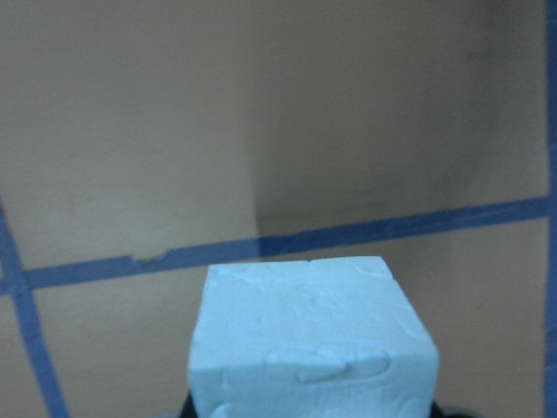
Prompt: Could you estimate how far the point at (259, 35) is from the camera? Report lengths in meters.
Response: roughly 0.176m

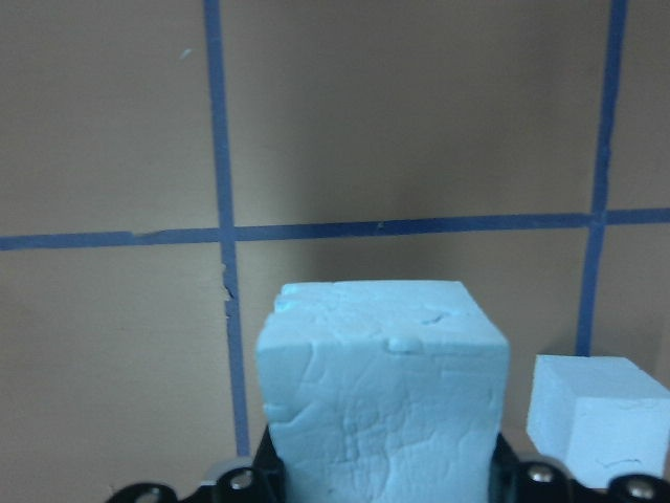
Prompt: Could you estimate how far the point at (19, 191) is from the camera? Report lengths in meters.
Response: roughly 0.339m

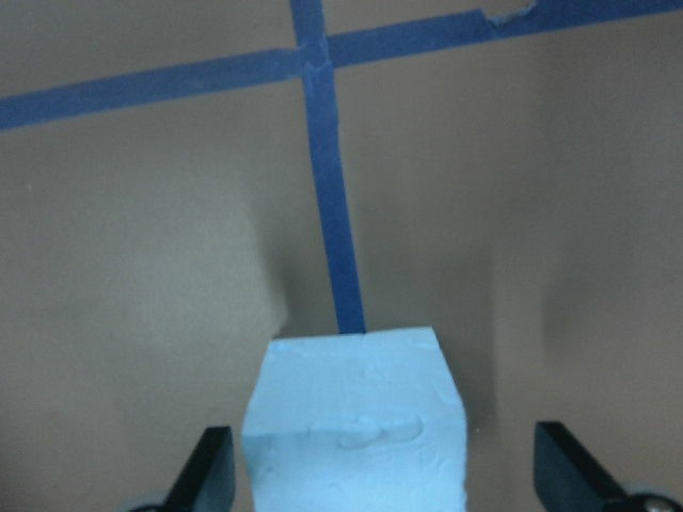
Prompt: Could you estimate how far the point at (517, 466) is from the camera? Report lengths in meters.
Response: roughly 0.191m

